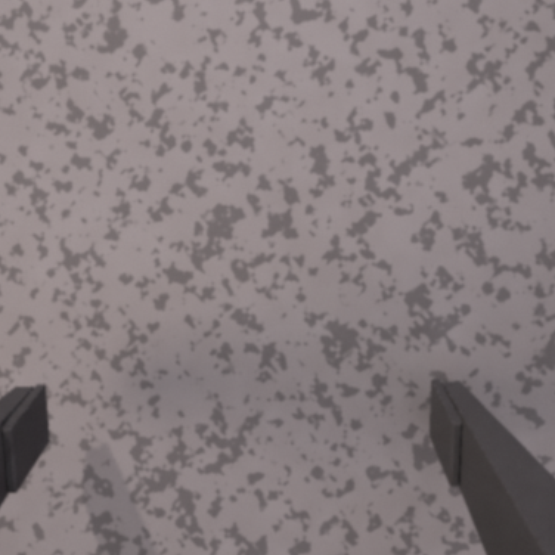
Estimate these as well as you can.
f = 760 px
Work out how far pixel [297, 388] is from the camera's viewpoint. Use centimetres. 17.6 cm
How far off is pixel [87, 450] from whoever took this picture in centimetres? 18.6 cm
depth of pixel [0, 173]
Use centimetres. 18.4 cm
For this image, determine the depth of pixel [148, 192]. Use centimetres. 17.8 cm
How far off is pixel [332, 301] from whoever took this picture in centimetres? 17.3 cm
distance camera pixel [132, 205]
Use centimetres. 17.9 cm
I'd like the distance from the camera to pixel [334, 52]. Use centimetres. 16.9 cm
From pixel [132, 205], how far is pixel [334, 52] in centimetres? 5.9 cm
